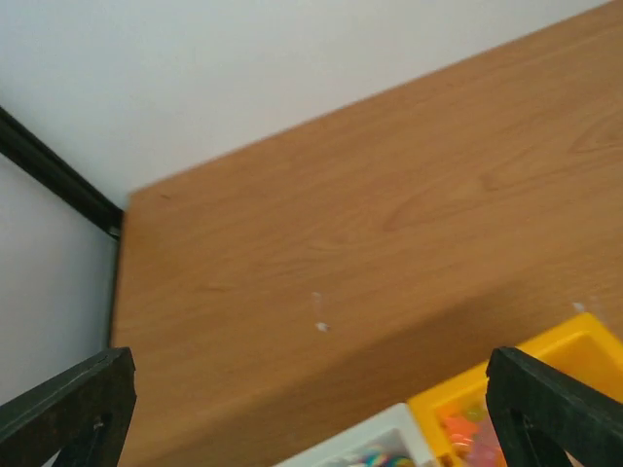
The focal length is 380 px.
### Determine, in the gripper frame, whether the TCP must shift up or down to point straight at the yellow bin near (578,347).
Down

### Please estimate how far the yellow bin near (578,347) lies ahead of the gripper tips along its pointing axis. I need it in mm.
104 mm

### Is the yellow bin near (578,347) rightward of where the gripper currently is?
Yes

